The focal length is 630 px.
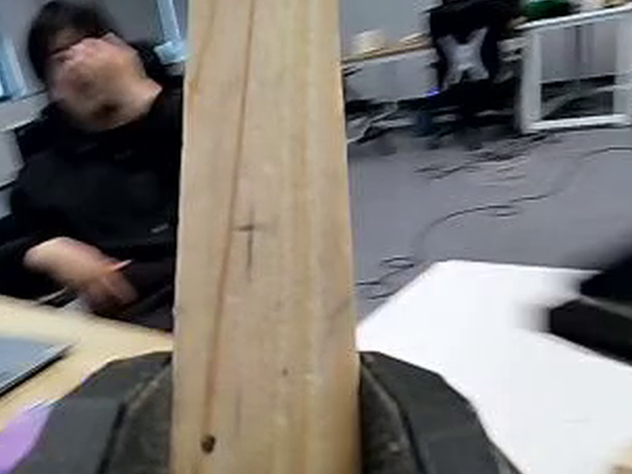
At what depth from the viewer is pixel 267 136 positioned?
0.109 meters

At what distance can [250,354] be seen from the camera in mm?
93

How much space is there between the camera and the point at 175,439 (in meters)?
0.087

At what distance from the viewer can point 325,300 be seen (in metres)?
0.097

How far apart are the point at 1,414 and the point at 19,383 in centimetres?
6.2

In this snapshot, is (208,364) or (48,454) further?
(208,364)

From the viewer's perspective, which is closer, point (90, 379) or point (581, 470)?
point (90, 379)

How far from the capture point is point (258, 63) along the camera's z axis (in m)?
0.115

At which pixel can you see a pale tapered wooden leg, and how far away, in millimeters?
(262,138), 109 millimeters

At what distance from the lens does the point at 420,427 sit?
0.072 metres

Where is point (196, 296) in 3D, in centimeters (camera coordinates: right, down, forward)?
(-1.9, 0.9, 9.6)

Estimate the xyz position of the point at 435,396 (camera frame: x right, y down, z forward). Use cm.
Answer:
(1.5, 2.0, 8.0)

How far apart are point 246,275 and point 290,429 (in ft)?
0.081

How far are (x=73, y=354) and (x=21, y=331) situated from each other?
129 millimetres

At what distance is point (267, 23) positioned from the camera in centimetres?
11.8

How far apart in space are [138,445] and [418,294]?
64.4cm

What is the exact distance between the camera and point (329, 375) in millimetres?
93
